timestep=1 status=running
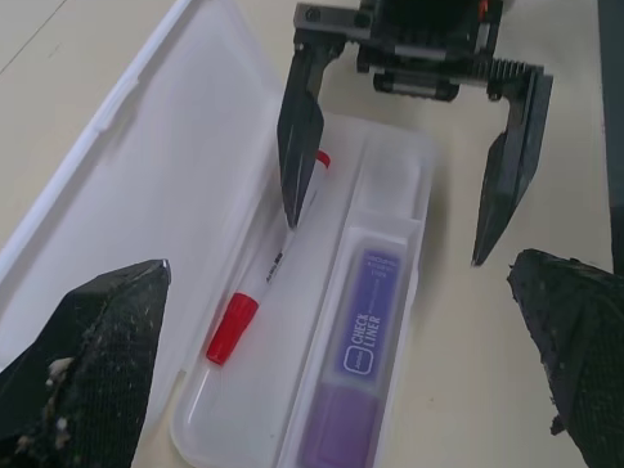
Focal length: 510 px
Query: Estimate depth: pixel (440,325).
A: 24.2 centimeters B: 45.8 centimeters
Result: A
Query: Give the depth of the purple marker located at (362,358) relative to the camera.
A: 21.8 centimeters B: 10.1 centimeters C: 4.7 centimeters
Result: A
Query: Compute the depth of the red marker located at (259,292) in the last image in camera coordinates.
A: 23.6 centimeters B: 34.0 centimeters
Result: A
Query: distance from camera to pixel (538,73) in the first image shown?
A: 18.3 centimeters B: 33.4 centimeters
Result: A
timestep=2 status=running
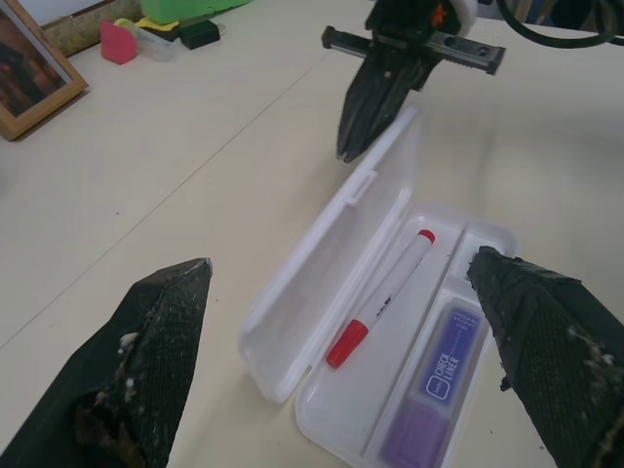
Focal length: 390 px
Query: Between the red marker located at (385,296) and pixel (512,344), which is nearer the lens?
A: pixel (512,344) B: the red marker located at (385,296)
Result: A
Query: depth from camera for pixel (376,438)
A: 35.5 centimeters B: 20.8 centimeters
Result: B
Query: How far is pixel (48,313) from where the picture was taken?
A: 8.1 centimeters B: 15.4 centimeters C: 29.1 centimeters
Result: C
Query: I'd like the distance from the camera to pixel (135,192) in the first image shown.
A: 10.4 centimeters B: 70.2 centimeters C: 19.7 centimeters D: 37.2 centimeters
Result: C
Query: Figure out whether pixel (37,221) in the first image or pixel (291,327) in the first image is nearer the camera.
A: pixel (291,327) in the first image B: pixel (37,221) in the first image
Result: B
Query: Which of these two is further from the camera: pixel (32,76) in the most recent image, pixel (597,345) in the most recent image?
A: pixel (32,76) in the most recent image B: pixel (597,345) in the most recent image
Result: A
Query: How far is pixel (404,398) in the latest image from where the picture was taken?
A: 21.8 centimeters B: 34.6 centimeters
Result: A
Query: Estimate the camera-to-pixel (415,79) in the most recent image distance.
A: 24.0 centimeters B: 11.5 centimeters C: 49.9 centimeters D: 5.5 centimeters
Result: A
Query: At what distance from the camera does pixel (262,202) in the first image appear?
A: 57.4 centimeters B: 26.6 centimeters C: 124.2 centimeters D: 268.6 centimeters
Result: B
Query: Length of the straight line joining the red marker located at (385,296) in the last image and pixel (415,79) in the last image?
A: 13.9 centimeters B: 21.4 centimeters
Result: A
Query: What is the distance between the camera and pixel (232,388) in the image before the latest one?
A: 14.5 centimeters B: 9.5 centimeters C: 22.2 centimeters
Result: C
